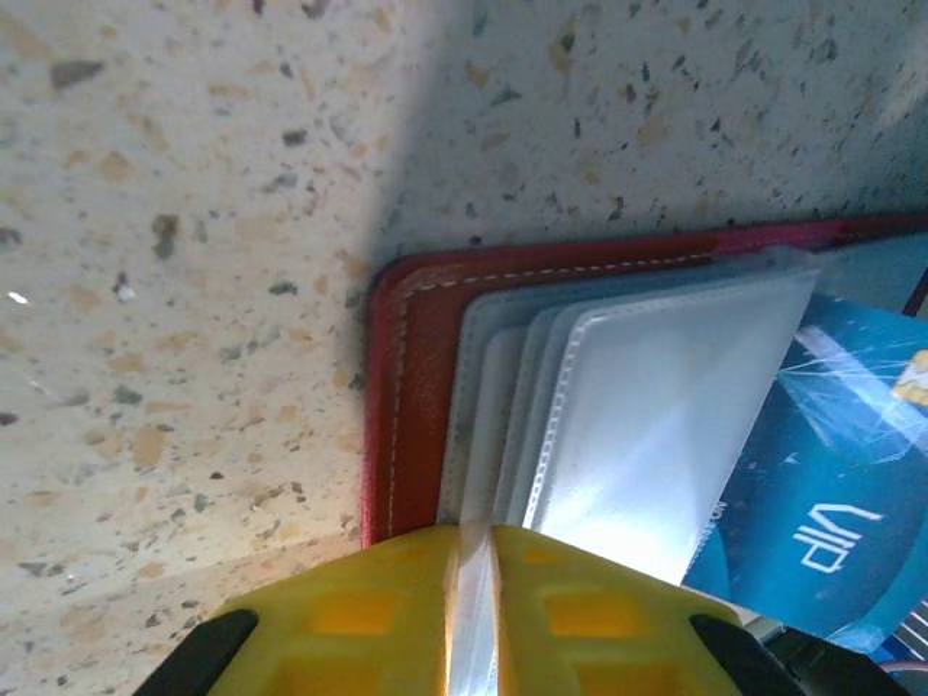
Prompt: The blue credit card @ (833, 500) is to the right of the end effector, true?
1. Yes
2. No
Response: 1.

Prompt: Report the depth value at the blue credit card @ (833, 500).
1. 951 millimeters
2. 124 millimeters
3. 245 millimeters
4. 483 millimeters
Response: 2.

